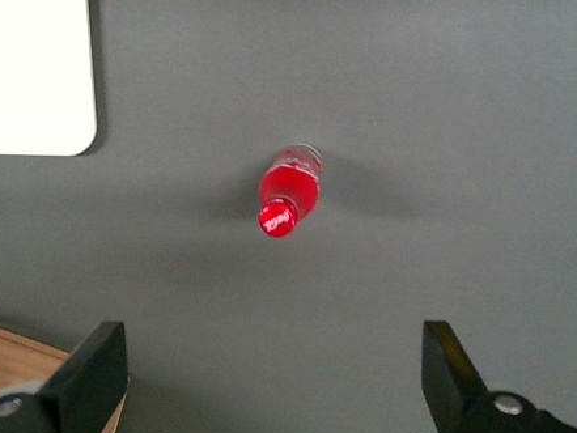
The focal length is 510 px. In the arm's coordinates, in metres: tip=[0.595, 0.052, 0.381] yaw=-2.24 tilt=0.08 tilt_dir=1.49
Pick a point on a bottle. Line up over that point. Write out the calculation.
Bottle: pixel (289, 186)
Going straight down, the gripper lands at: (318, 143)
Gap right in the picture ≈ -0.018 m
Gap up in the picture ≈ -0.013 m
Picture right, in the arm's axes = (cos(yaw), sin(yaw)) = (cos(-2.24), sin(-2.24)) = (-0.620, -0.784)
Picture up, in the arm's axes = (-sin(yaw), cos(yaw)) = (0.784, -0.620)
Move = gap right × picture right + gap up × picture up = -0.018 × (-0.620, -0.784) + (-0.013) × (0.784, -0.620) = (0.001, 0.022) m
Goal = tip + move = (0.595, 0.052) + (0.001, 0.022) = (0.596, 0.074) m
Distance to move = √(0.001² + 0.022²) = 0.022 m
Lined up already (within 0.02 m)? 0.022 ≥ 0.02, so no
